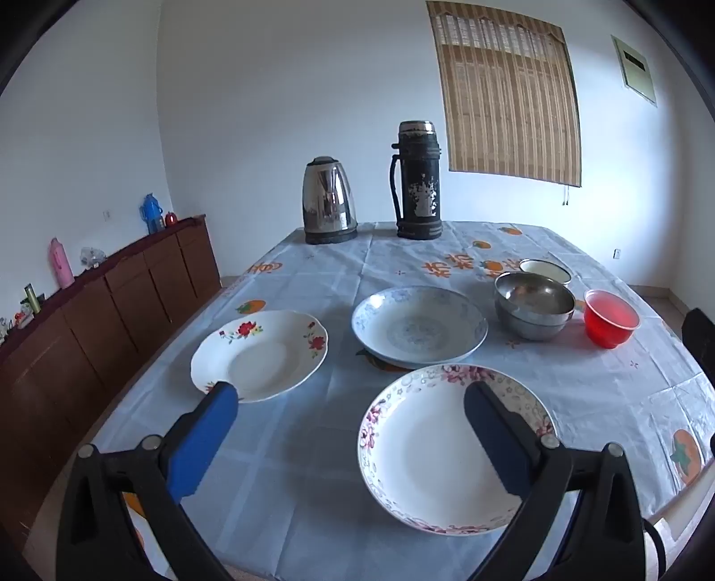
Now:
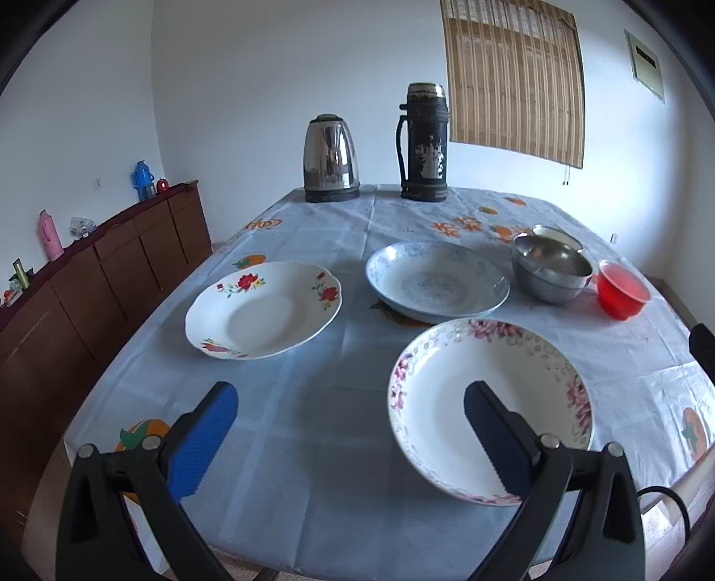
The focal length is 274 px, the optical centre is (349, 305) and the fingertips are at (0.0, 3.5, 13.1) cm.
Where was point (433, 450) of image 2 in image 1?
[398, 484]
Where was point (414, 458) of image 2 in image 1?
[376, 491]
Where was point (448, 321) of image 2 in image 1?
[422, 367]
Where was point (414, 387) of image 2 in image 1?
[386, 429]
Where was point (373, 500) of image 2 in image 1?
[346, 526]
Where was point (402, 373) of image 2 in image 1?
[375, 417]
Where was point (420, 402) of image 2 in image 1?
[390, 442]
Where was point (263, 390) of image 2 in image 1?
[258, 428]
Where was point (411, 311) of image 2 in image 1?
[389, 359]
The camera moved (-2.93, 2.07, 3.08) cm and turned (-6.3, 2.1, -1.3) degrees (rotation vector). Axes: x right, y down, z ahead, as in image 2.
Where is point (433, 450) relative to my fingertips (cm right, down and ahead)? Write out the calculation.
In image 1: (398, 484)
Lens distortion: large, but it mostly cancels out here
With the camera's turn undone = (398, 484) rotated by (6.3, -2.1, 1.3) degrees = (382, 444)
Parallax in x = 382 − 433 = -51 px
Pixels from centre = 382 − 349 = 33 px
Depth = (focal length × move right − pixels from centre × move ahead) / parallax = (274 × (-2.93) − 33 × 3.08) / (-51) = (-802.82 − 101.64) / (-51) = -904.46 / (-51) = 17.7 cm
Right of the camera ≈ 6.3 cm
Down from the camera ≈ 10.8 cm
From the fingertips = (right, down, depth) − fingertips = (6.3, 10.8, 17.7) − (0.0, 3.5, 13.1) = (6.3, 7.3, 4.6) cm
Between the fingers? no
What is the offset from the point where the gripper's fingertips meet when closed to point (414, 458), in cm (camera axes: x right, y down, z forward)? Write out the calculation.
In image 1: (376, 491)
Lens distortion: too large to triangulate
Depth ≈ 14.5 cm
Right of the camera ≈ 4.0 cm
Down from the camera ≈ 9.4 cm
From the fingertips = (right, down, depth) − fingertips = (4.0, 9.4, 14.5) − (0.0, 3.5, 13.1) = (4.0, 5.9, 1.4) cm
Between the fingers? no
